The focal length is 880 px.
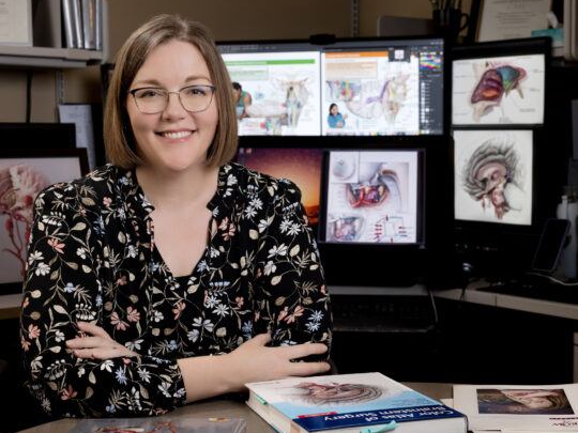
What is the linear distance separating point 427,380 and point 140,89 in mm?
1003

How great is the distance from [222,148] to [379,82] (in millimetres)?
955

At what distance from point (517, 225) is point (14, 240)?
1.35m

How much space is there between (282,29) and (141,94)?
1774 millimetres

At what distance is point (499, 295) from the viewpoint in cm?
218

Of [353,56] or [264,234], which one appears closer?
[264,234]

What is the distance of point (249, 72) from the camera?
8.37 ft

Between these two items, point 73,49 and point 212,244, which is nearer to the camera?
point 212,244

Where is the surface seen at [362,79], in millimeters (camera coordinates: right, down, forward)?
(208, -389, 2484)

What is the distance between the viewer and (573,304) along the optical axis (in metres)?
2.03

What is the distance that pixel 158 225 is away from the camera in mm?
1561

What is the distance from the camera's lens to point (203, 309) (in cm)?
154

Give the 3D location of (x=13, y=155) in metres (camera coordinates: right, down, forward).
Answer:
(-0.74, -0.16, 2.34)

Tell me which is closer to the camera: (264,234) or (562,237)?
(264,234)

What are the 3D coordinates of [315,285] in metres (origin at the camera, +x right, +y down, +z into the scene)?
(0.05, 0.13, 1.58)

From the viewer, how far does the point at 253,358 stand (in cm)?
138

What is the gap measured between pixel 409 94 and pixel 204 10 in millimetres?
943

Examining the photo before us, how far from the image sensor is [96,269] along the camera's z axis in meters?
1.47

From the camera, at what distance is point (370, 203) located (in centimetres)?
233

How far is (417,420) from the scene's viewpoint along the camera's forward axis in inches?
43.0

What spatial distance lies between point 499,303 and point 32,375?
4.08 ft
